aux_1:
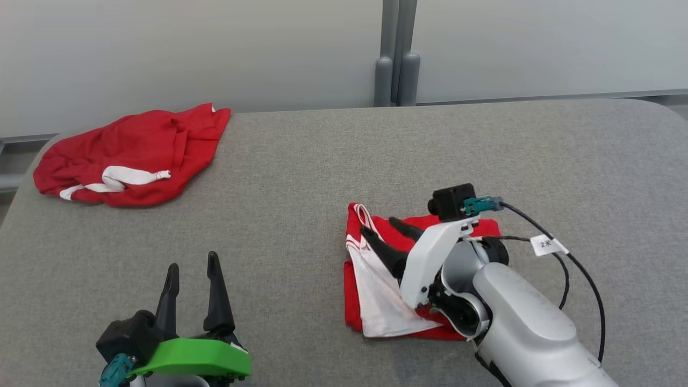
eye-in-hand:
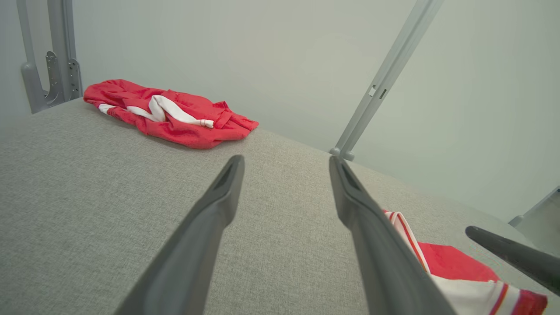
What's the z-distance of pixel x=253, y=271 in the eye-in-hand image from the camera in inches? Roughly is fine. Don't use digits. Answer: Eight inches
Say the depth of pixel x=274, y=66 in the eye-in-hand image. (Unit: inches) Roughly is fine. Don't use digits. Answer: Twenty-five inches
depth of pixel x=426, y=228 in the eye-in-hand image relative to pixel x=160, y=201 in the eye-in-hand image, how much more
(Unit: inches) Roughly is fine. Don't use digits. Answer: Five inches
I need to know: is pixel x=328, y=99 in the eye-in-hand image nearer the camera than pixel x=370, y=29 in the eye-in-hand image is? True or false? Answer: False
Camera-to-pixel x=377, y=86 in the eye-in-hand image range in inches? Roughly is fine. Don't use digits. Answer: Twenty-five inches
